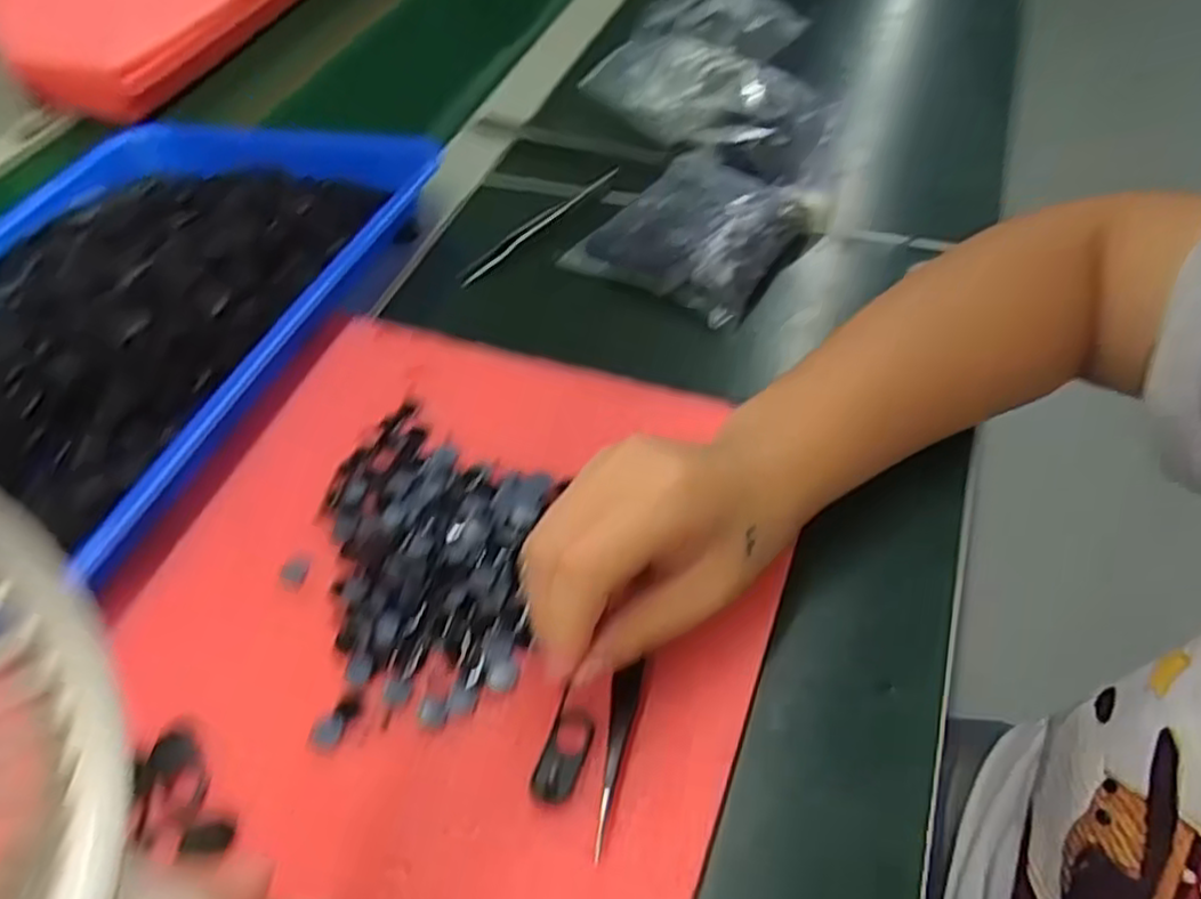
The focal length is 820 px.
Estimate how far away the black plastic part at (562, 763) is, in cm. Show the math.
Edges: (583, 710), (543, 804)
Physical size ≈ 3.3 cm
Size in the image = sqrt((583 - 543)^2 + (804 - 710)^2) = 102 px
Distance from the camera = focal length * physical size / size in the image = 820 * 3.3 / 102 = 26.5 cm
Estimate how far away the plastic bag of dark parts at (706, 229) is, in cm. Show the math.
Edges: (558, 265), (822, 198)
Physical size ≈ 14.3 cm
Size in the image = sqrt((822 - 558)^2 + (265 - 198)^2) = 272 px
Distance from the camera = focal length * physical size / size in the image = 820 * 14.3 / 272 = 43.1 cm
